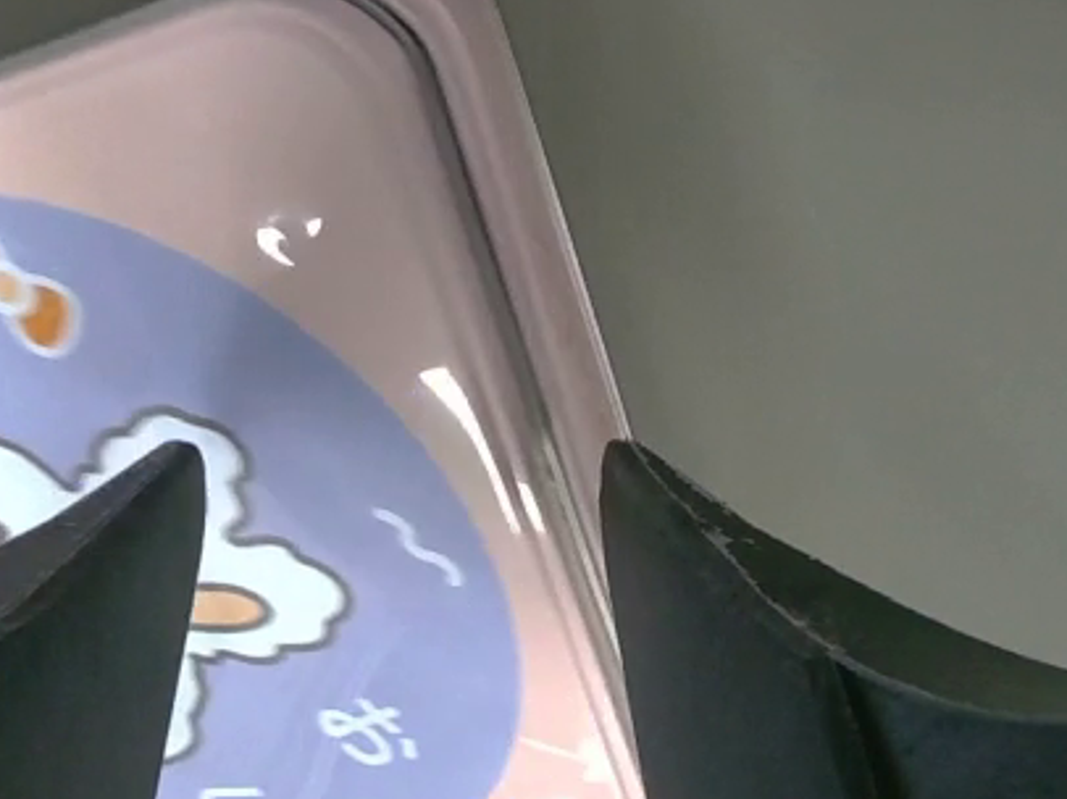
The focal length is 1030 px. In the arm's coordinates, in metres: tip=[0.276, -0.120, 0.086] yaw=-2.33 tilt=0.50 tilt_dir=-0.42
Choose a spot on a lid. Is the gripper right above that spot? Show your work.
Lid: pixel (224, 222)
Spot straight below the gripper: (413, 425)
Error right in the picture ~ -0.029 m
Error up in the picture ~ 0.030 m
Picture right, in the arm's axes = (cos(yaw), sin(yaw)) = (cos(-2.33), sin(-2.33)) = (-0.688, -0.725)
Picture up, in the arm's axes = (-sin(yaw), cos(yaw)) = (0.725, -0.688)
Move = error right * picture right + error up * picture up = -0.029 * (-0.688, -0.725) + 0.030 * (0.725, -0.688) = (0.042, 0.000) m
Target = tip + move = (0.276, -0.120) + (0.042, 0.000) = (0.318, -0.120) m
Distance to move = sqrt(0.042**2 + 0.000**2) = 0.042 m
Lined up (within 0.02 m)? 0.042 >= 0.02, so no
